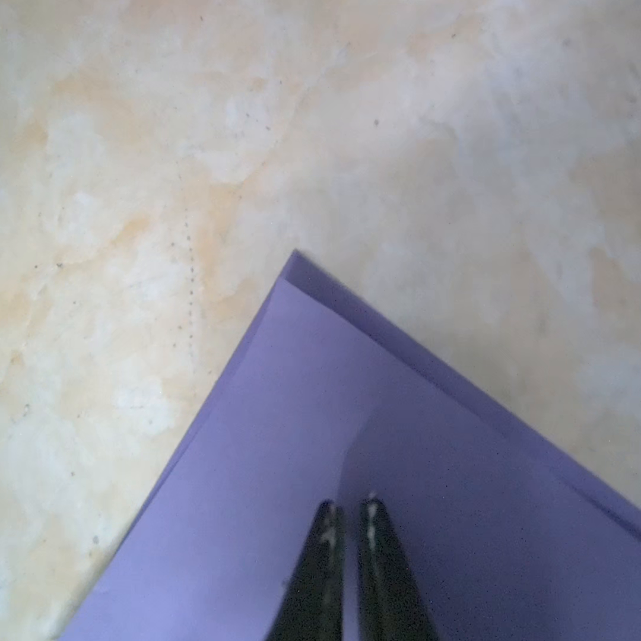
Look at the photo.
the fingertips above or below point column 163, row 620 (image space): above
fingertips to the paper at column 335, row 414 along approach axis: 1.6cm
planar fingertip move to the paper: left by 0.2cm, then up by 1.7cm
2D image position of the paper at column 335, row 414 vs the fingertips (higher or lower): higher
